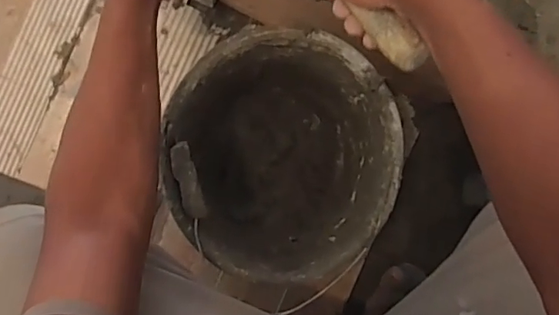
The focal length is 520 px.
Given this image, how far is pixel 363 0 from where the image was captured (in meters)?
0.408

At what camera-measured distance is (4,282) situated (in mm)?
455

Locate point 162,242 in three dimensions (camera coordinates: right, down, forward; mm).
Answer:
(-174, 126, 774)

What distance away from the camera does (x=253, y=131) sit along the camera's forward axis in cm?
75.7

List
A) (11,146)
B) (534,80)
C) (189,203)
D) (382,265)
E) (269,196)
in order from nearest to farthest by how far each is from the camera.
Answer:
(534,80), (189,203), (269,196), (382,265), (11,146)

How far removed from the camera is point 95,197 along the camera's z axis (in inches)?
16.39

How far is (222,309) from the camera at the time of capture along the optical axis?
535 mm

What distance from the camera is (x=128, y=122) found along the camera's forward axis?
1.496ft

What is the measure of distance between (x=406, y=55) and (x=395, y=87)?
15.57 inches

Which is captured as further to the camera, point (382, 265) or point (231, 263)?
point (382, 265)

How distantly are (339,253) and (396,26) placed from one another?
0.289 m

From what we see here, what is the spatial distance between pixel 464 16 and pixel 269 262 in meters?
0.374

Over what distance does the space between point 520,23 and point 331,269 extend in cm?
35.5

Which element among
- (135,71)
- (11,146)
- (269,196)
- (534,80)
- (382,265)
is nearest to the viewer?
(534,80)

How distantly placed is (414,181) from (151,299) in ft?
1.605

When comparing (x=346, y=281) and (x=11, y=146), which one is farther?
(x=11, y=146)

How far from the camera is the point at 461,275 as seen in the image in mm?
599

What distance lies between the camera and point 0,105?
0.964 metres

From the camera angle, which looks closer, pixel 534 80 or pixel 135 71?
pixel 534 80

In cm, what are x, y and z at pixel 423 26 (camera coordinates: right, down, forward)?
(10.5, -9.5, 37.7)

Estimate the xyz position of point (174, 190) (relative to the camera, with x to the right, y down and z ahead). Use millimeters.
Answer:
(-115, 37, 573)

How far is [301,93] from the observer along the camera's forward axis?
77.2cm

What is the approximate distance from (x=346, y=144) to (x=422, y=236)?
222mm
